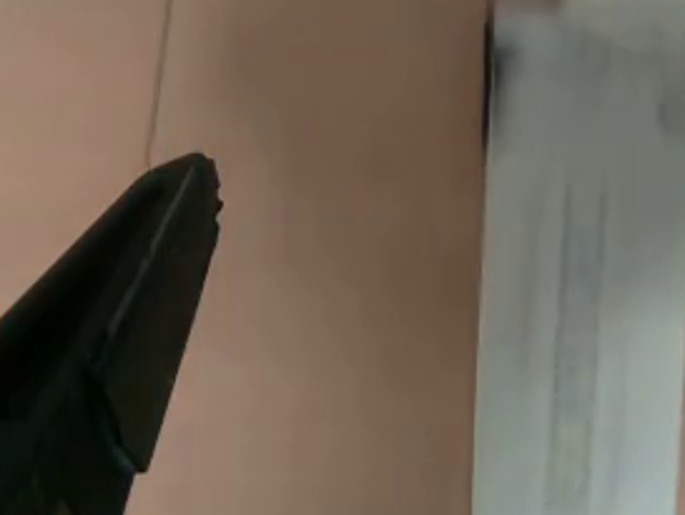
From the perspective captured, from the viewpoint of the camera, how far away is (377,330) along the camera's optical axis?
0.186m

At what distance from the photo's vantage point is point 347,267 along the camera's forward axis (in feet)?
0.614

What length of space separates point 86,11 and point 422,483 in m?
0.134

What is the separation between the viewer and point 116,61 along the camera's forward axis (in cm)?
19.9

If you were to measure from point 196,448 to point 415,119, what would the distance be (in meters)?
0.088

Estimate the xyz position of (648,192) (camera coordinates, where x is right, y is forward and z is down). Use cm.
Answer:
(6.7, 17.4, -1.4)

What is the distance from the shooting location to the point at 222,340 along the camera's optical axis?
0.631ft

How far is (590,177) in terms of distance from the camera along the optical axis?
0.176 meters

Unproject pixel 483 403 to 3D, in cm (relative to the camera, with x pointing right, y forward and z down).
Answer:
(3.0, 17.6, 3.1)

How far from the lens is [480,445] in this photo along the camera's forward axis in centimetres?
17.5

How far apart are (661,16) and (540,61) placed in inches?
1.16

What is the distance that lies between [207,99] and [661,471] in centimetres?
13.1

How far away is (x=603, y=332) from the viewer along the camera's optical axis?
175 millimetres

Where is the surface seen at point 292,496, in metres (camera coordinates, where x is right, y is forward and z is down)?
(-0.010, 0.188, 0.052)

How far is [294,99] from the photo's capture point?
191 mm

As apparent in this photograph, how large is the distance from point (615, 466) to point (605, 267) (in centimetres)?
4.3

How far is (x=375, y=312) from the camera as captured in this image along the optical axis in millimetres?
186
